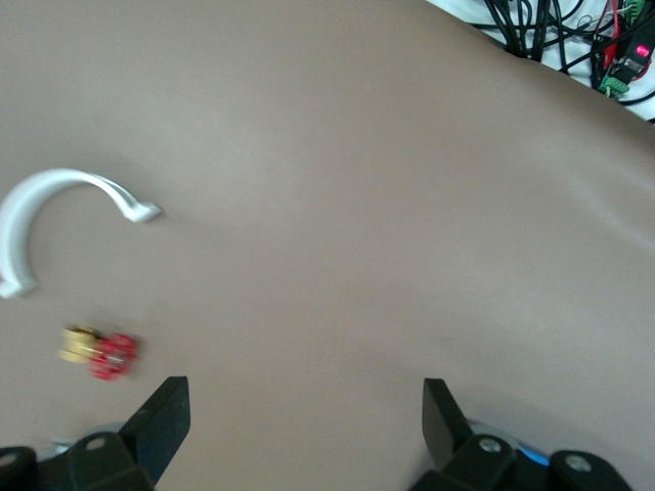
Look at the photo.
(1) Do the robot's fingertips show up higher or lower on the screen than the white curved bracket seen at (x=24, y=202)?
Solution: lower
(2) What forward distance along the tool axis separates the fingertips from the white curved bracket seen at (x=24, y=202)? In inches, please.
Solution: 11.2 in
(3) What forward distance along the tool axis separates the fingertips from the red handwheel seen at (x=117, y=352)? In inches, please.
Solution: 10.2 in
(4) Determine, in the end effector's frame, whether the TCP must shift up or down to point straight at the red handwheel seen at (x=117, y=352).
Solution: down
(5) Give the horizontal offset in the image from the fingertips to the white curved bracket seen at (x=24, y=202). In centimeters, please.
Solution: 33.4 cm to the left
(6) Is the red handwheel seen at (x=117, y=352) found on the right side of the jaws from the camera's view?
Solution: nope
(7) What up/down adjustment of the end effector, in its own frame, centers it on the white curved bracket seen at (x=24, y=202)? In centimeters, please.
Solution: 9.1 cm up
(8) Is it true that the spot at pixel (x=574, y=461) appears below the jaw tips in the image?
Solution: yep
